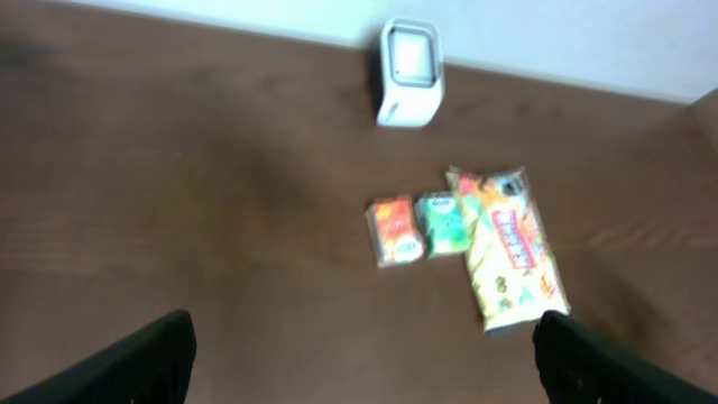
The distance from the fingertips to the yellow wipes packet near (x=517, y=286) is 0.404 m.
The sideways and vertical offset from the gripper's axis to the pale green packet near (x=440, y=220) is 0.099 m right and 0.151 m down.
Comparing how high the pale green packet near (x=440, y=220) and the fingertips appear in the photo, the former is higher.
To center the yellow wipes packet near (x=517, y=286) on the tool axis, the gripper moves 0.191 m right and 0.216 m down.
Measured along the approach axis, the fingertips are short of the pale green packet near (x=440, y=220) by 0.333 m.
